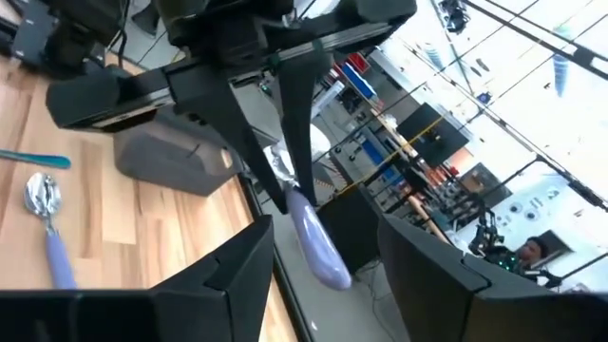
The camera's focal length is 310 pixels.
Input: Which half of the photo, right or left, would you crop off to get rid of the dull lavender handle seen at [64, 281]?
Output: Left.
Input: If you covered the left half of this photo with your hand, would most of the dull lavender handle seen at [64, 281] still be visible?
Output: No.
